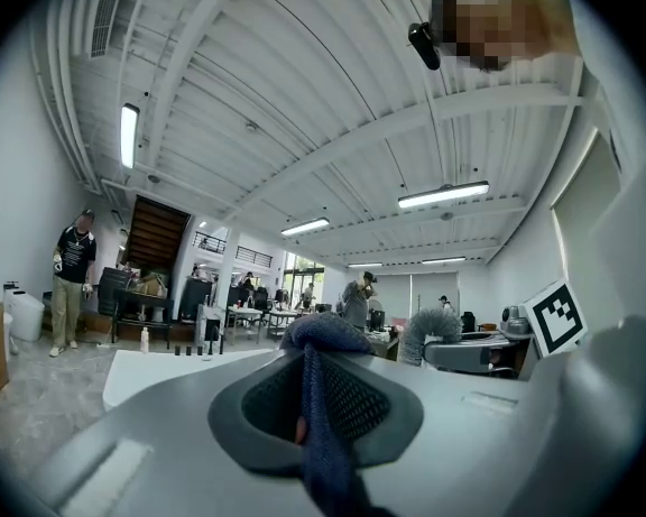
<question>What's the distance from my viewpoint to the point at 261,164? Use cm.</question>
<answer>207.2 cm</answer>
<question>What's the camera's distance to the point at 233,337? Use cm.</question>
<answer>311.6 cm</answer>
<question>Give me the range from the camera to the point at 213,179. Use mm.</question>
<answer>2293 mm</answer>
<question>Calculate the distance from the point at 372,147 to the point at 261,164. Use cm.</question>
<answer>145.6 cm</answer>
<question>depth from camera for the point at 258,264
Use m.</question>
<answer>4.742 m</answer>
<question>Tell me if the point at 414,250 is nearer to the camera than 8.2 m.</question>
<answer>Yes</answer>
